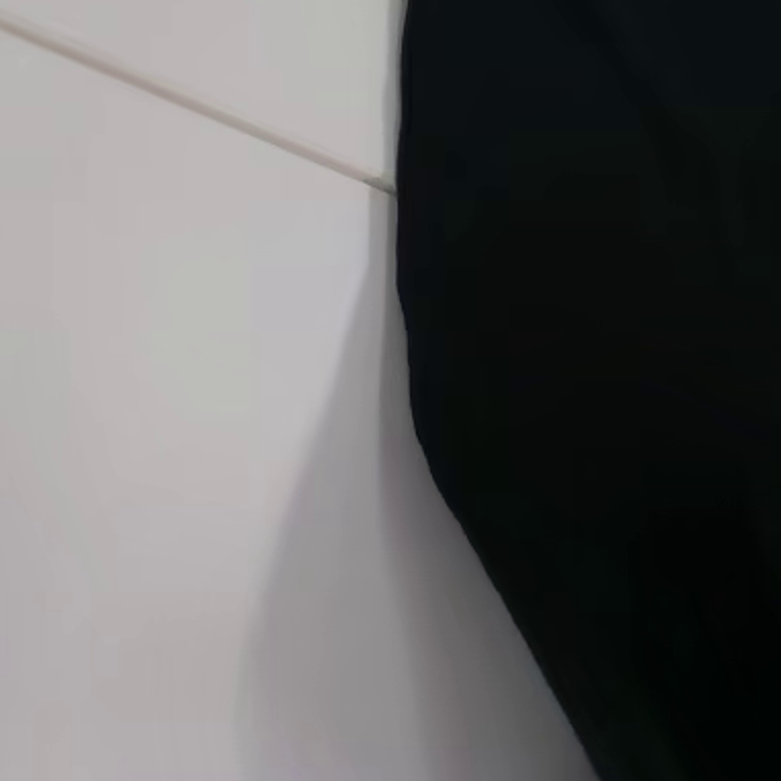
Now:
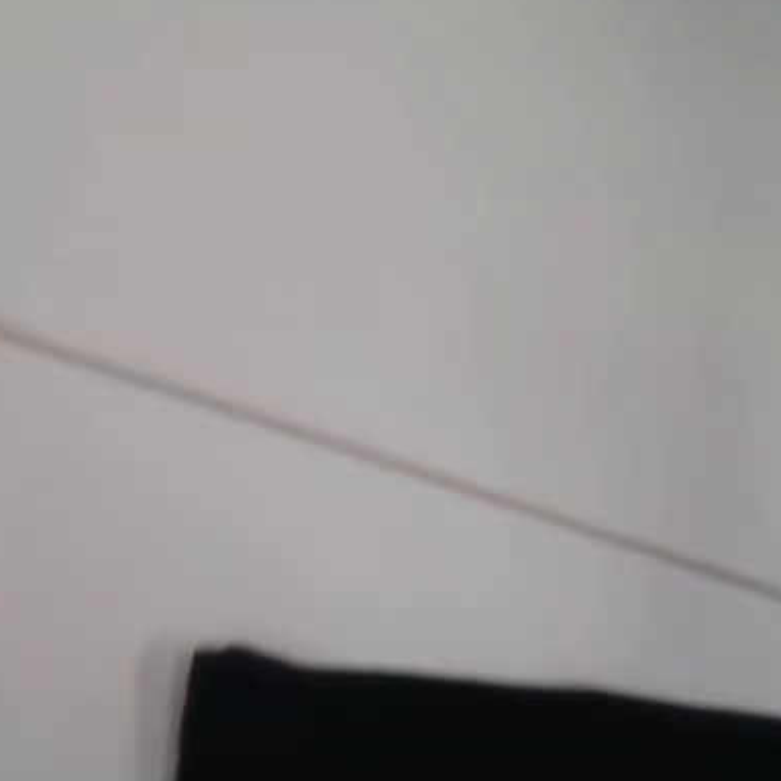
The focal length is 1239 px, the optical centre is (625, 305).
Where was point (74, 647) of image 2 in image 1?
[244, 390]
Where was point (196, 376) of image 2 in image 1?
[340, 147]
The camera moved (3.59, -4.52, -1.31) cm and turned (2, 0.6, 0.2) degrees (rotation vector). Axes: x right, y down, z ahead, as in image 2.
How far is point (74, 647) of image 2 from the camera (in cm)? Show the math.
In image 1: (244, 390)
Lens distortion: small
Corrected for the turn = (244, 390) rotated by (-2, -0.6, -0.2) degrees = (229, 435)
Parallax in y = 435 - 647 = -212 px
Pixels from centre = 435 - 305 = 130 px
Depth = (focal length * move down - pixels from centre * move ahead) / parallax = (1239 * (-4.52) - 130 * (-1.31)) / (-212) = (-5600.28 - (-170.3)) / (-212) = -5429.98 / (-212) = 25.6 cm
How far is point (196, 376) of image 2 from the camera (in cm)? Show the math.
In image 1: (340, 147)
Lens distortion: small
Corrected for the turn = (340, 147) rotated by (-2, -0.6, -0.2) degrees = (327, 191)
Parallax in y = 191 - 376 = -185 px
Pixels from centre = 191 - 305 = -114 px
Depth = (focal length * move down - pixels from centre * move ahead) / parallax = (1239 * (-4.52) - (-114) * (-1.31)) / (-185) = (-5600.28 - 149.34) / (-185) = -5749.62 / (-185) = 31.1 cm
